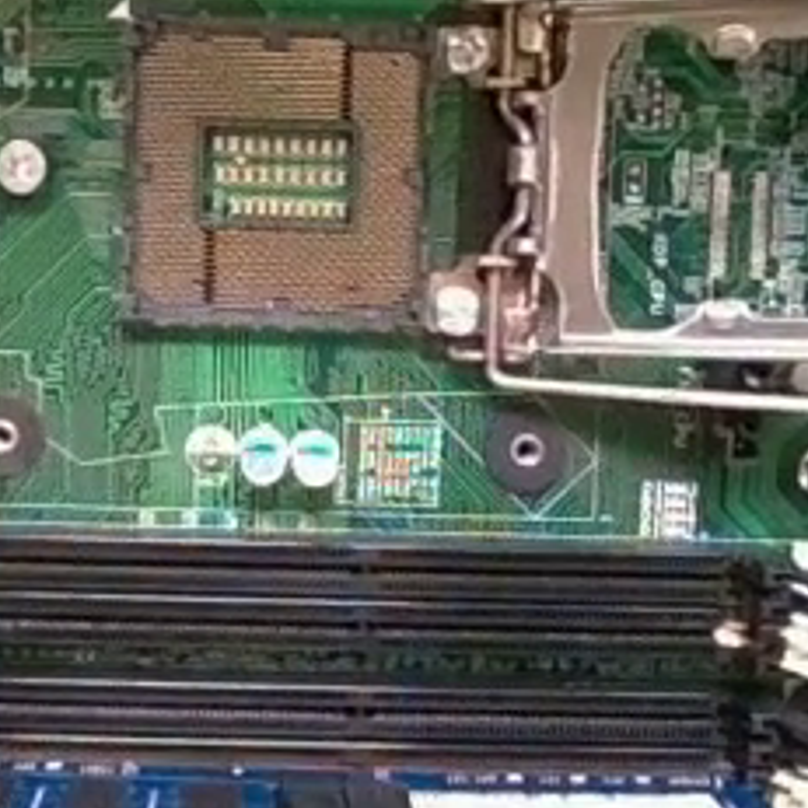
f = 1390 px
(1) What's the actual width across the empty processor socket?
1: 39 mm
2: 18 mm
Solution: 1
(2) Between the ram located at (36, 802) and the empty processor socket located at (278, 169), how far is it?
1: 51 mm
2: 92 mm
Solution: 2
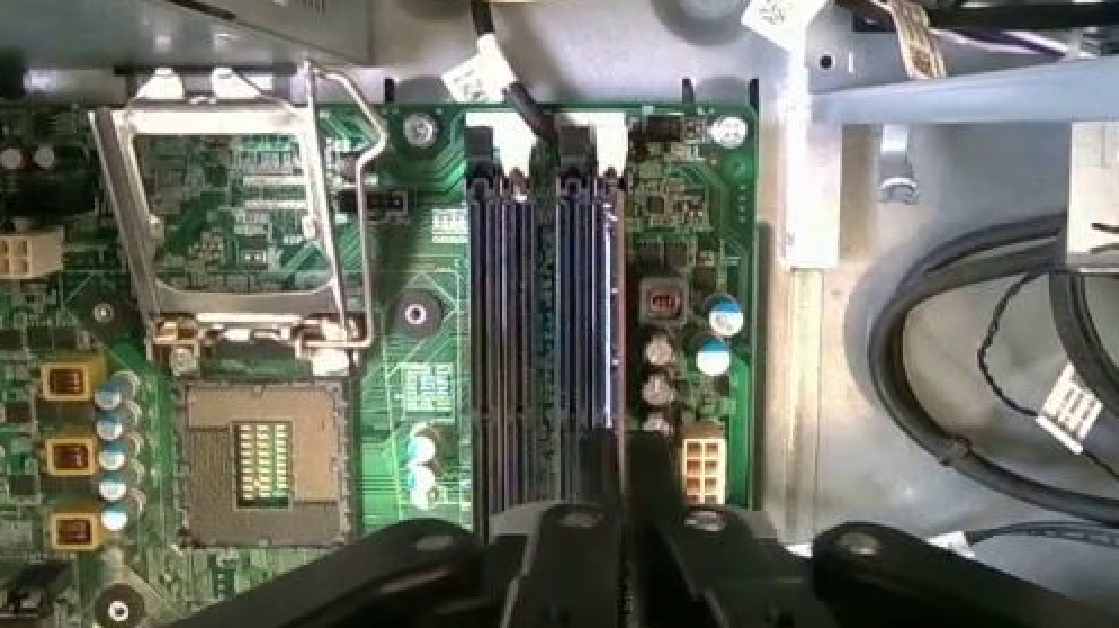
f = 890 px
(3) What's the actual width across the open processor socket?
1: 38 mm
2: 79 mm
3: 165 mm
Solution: 1
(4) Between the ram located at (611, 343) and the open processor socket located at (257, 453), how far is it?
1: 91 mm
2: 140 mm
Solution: 1
